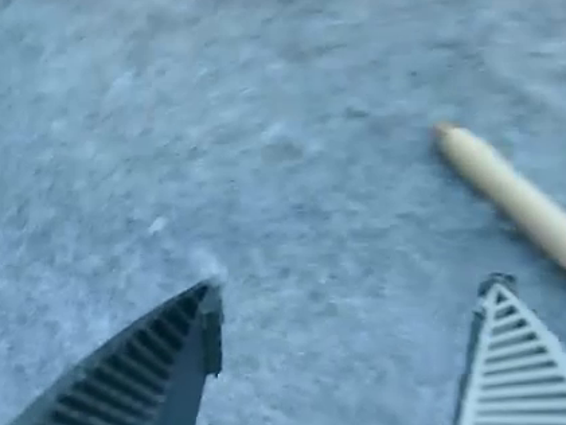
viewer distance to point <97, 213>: 7.9 in
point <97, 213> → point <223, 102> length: 2.2 in
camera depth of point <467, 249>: 7.3 in
